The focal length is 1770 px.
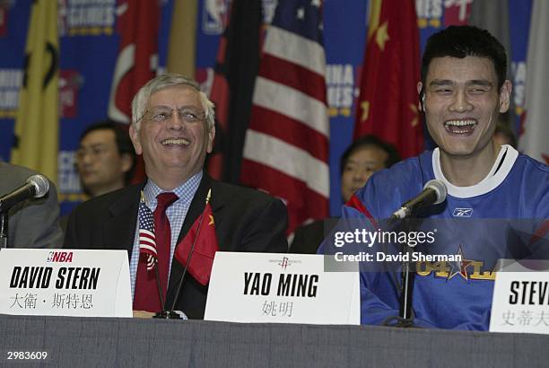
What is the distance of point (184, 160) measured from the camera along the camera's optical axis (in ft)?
22.3

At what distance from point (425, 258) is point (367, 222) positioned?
49 centimetres

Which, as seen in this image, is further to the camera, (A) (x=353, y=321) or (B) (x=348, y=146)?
(B) (x=348, y=146)

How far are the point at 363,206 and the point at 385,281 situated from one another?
0.92ft

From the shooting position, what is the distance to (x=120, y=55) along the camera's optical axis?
11.6m

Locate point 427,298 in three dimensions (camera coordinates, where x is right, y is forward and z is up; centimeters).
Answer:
(46, 533, -34)

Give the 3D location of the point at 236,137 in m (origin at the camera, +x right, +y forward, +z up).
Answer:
(-0.24, 10.95, 0.29)

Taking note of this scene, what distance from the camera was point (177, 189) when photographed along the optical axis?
22.3ft

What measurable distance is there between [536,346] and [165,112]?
320 cm

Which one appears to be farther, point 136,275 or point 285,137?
point 285,137

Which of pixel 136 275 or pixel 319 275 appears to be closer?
pixel 319 275

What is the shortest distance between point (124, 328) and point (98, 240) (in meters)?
2.30

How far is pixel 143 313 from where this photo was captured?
523 cm

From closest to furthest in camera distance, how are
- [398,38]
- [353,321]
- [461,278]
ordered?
[353,321]
[461,278]
[398,38]

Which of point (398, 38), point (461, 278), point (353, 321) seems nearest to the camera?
point (353, 321)

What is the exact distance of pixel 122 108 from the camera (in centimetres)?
1130

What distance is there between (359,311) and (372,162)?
545cm

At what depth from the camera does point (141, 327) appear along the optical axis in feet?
14.5

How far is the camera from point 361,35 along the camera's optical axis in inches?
444

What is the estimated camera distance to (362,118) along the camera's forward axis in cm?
1045

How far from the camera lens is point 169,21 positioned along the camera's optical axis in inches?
476

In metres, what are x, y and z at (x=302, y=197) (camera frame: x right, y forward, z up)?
(0.17, 10.52, -0.08)

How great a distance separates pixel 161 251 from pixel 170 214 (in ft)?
1.06
